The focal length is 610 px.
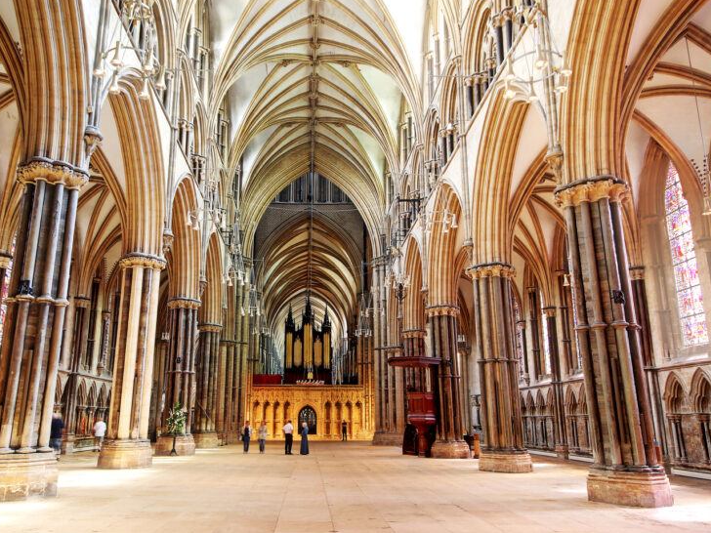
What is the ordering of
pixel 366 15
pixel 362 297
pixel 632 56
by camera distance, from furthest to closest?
pixel 362 297, pixel 366 15, pixel 632 56

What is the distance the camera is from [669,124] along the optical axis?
18061 millimetres

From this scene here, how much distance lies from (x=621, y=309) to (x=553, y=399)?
1771 cm

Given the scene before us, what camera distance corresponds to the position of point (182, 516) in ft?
24.7

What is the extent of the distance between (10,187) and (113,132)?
22.1ft

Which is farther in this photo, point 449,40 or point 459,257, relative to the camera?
point 459,257

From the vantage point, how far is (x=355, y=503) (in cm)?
925

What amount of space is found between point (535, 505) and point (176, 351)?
48.7 feet

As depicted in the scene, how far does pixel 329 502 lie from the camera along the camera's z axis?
928 centimetres

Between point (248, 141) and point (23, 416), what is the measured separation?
23325mm

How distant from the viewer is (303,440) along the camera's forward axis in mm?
22493

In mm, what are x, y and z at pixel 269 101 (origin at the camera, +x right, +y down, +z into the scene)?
(-4291, -8185, 29650)

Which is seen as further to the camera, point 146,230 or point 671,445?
point 671,445

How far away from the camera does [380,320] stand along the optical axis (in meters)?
34.6

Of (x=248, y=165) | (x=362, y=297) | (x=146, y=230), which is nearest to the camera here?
(x=146, y=230)

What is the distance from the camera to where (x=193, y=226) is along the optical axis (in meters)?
21.1

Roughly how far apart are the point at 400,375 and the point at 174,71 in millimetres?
18944

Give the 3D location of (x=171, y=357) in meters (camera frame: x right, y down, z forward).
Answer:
(-6.46, 3.19, 20.99)

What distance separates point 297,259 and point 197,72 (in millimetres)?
30881

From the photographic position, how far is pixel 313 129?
34.2 metres

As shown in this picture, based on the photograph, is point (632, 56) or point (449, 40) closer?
point (632, 56)

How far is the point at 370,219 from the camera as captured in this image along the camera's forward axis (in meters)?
36.2

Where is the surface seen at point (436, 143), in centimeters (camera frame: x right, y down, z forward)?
(299, -464, 2298)
